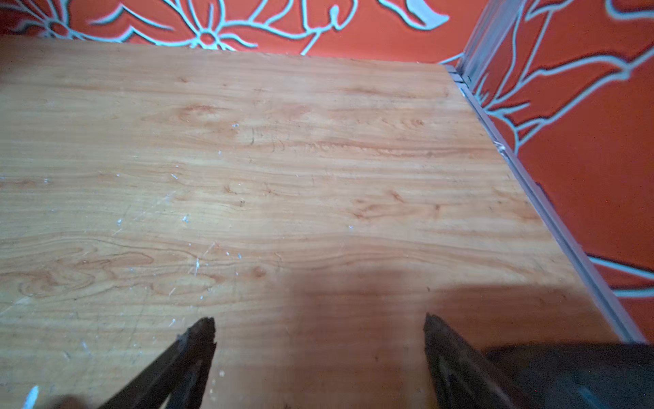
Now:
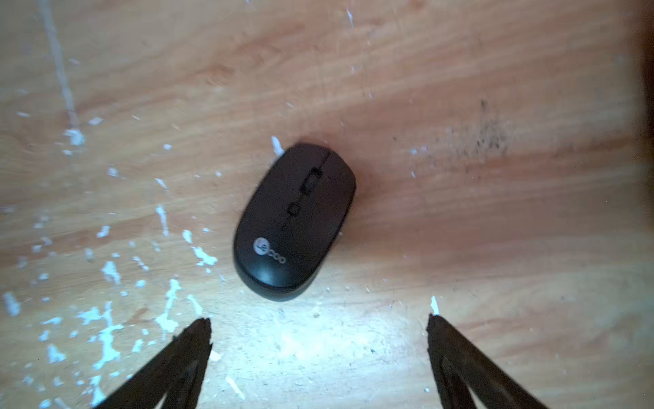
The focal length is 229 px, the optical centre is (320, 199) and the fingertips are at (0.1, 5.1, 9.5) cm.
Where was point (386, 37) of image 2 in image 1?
[219, 298]
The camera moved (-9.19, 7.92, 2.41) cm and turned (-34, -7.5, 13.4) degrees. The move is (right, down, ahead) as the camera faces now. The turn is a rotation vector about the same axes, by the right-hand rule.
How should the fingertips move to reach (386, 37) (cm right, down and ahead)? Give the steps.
In image 1: (219, 298)
Lens distortion: small, but non-square pixels can throw off triangulation
Depth by eye ≈ 16.3 cm
Right of the camera ≈ 4.7 cm
Down from the camera ≈ -10.8 cm
From the fingertips = (right, down, depth) - fingertips = (4.7, -10.8, 16.3) - (0.1, 5.1, 9.5) = (4.6, -15.9, 6.8) cm
Between the fingers? no
